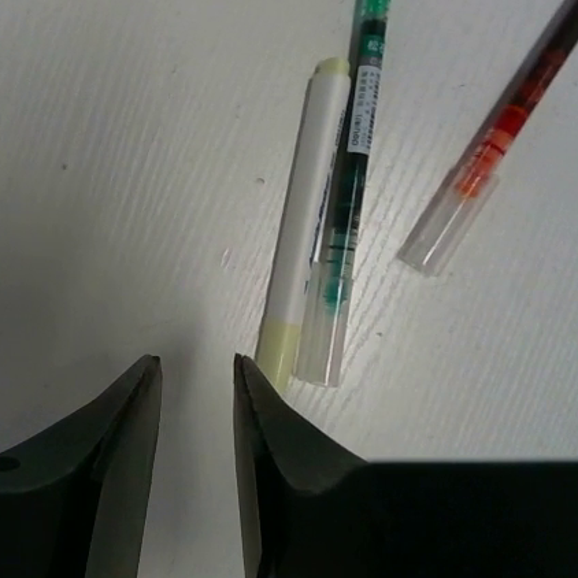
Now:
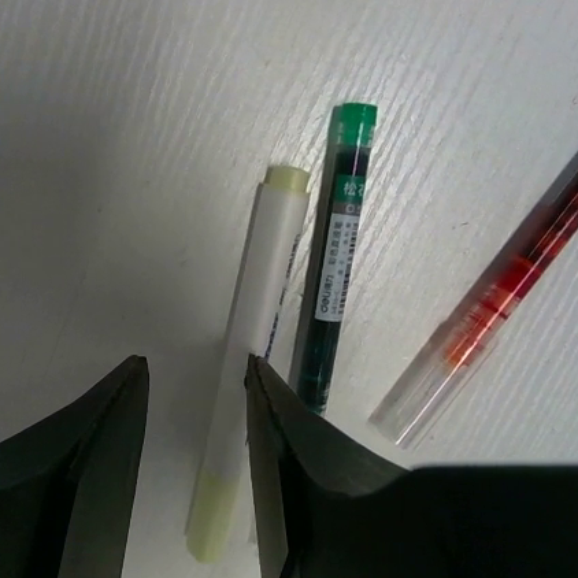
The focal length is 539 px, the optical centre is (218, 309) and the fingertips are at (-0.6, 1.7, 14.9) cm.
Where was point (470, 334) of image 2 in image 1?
[476, 168]
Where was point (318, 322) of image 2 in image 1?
[350, 154]
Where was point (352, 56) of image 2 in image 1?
out of view
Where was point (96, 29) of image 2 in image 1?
out of view
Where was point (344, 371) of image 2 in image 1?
[373, 209]
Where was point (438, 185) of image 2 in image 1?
[440, 55]
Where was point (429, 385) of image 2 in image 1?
[445, 215]
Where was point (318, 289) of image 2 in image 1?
[349, 127]
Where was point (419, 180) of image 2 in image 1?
[425, 51]
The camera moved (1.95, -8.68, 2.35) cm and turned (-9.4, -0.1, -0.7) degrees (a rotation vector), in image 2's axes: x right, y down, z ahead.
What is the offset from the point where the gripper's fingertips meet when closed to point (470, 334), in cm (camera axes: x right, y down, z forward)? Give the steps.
Match in image 1: (476, 168)
Lens distortion: small
Without the rotation = (476, 168) rotated by (9.4, 0.1, 0.7) degrees = (495, 72)
Shift in y = 72 - 334 = -262 px
Pixels from centre = 72 - 309 = -237 px
Depth = (focal length × move down - pixels from centre × move ahead) / shift = (539 × (-8.68) - (-237) × 2.35) / (-262) = (-4678.52 - (-556.95)) / (-262) = -4121.57 / (-262) = 15.7 cm
Right of the camera = (x - centre x) × depth / focal length = (470 - 218) × 15.7 / 539 = 7.3 cm
Down from the camera = (y - centre y) × depth / focal length = (334 - 309) × 15.7 / 539 = 0.7 cm
Offset = (right, down, depth) - fingertips = (7.3, 0.7, 15.7) - (-0.6, 1.7, 14.9) = (7.9, -1.0, 0.8) cm
Between the fingers? no
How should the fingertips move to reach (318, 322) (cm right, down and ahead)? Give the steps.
Match in image 1: (350, 154)
Lens distortion: small
Without the rotation = (350, 154) rotated by (9.4, 0.1, 0.7) degrees = (362, 54)
Shift in y = 54 - 322 = -268 px
Pixels from centre = 54 - 309 = -255 px
Depth = (focal length × move down - pixels from centre × move ahead) / shift = (539 × (-8.68) - (-255) × 2.35) / (-268) = (-4678.52 - (-599.25)) / (-268) = -4079.27 / (-268) = 15.2 cm
Right of the camera = (x - centre x) × depth / focal length = (318 - 218) × 15.2 / 539 = 2.8 cm
Down from the camera = (y - centre y) × depth / focal length = (322 - 309) × 15.2 / 539 = 0.4 cm
Offset = (right, down, depth) - fingertips = (2.8, 0.4, 15.2) - (-0.6, 1.7, 14.9) = (3.4, -1.3, 0.3) cm
Between the fingers? maybe
